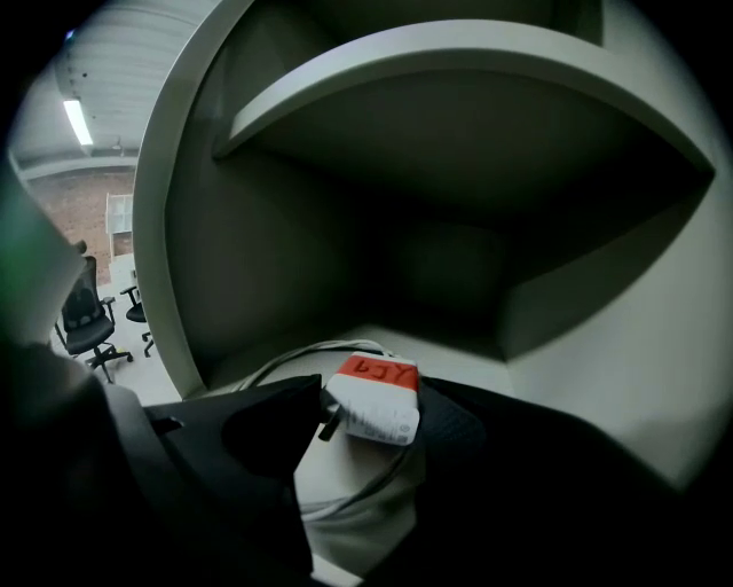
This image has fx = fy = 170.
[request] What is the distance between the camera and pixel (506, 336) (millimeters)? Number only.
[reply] 223
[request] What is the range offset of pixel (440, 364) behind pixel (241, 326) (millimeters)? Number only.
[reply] 38
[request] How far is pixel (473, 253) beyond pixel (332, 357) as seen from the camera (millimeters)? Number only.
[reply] 147
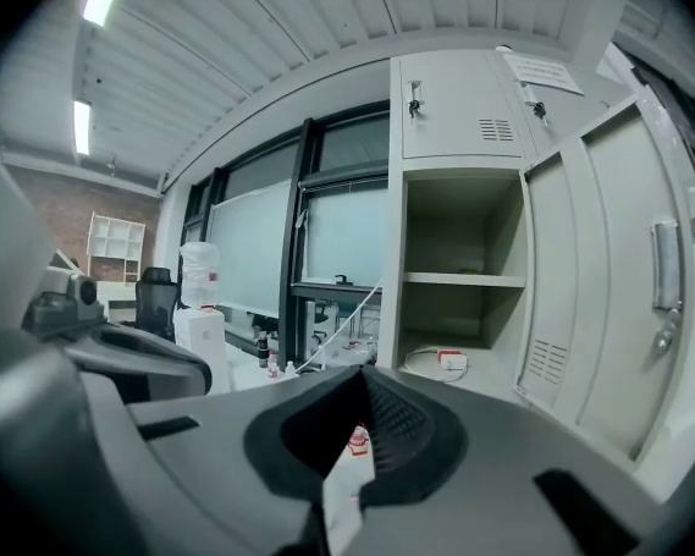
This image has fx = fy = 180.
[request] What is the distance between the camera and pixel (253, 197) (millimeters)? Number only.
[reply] 1797
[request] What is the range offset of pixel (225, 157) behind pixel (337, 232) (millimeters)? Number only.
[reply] 722
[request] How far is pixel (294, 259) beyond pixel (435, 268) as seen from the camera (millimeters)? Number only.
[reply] 730
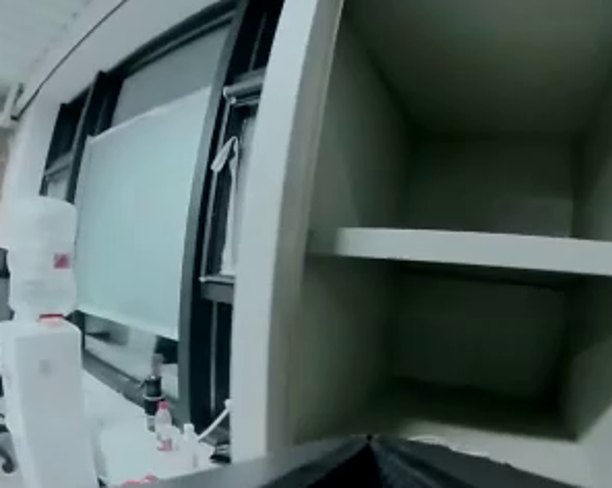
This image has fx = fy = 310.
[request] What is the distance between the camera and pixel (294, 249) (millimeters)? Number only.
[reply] 202
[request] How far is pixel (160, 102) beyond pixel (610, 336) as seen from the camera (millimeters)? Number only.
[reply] 1709
